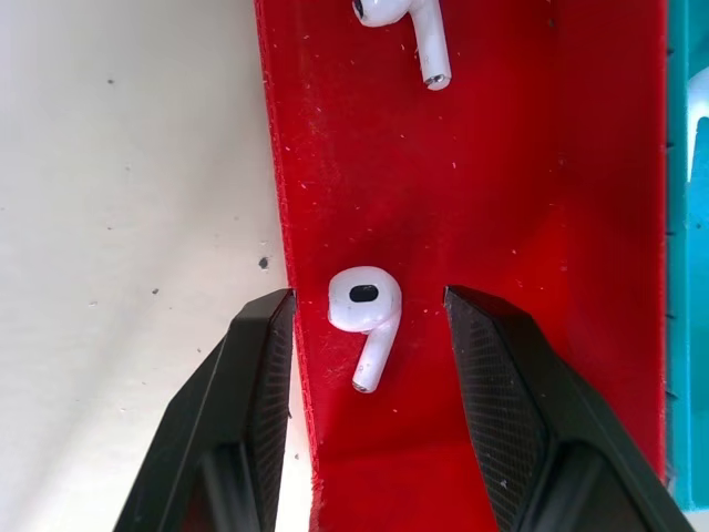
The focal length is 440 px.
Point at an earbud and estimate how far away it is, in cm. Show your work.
Pixel: (366, 294)
Edges: (361, 391), (366, 267)
Apparent size = sqrt((366 - 361)**2 + (391 - 267)**2) = 124 px
True size ~ 3.7 cm
Distance from the camera = focal length * true size / apparent size = 440 * 3.7 / 124 = 13.1 cm
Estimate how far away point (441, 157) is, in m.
0.128
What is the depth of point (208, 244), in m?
0.137
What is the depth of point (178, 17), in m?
0.125
